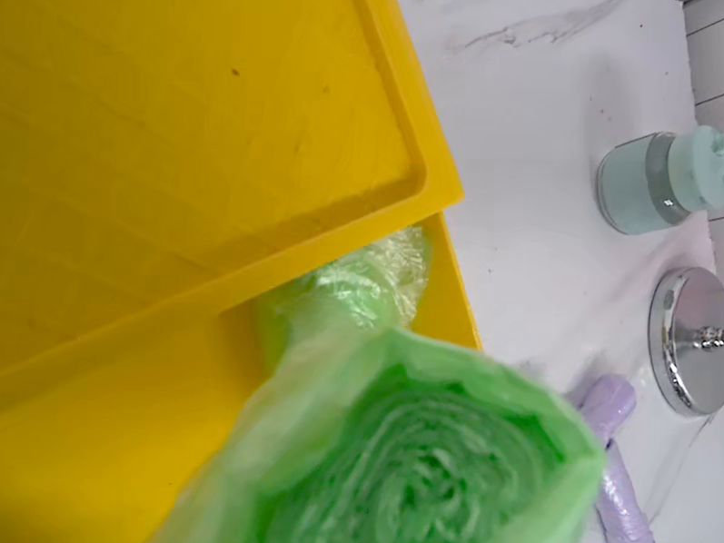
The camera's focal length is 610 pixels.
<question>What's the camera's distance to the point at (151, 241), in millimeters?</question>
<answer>The camera is 121 mm from the point at (151, 241).</answer>
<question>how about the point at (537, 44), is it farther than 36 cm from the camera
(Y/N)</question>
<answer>Y</answer>
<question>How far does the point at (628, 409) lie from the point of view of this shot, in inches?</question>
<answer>19.4 in.</answer>
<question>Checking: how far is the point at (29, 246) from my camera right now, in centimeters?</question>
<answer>11.1 cm from the camera.</answer>
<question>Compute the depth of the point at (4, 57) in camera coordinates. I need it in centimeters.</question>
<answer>11.2 cm, roughly.</answer>
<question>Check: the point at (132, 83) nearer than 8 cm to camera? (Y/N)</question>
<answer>N</answer>
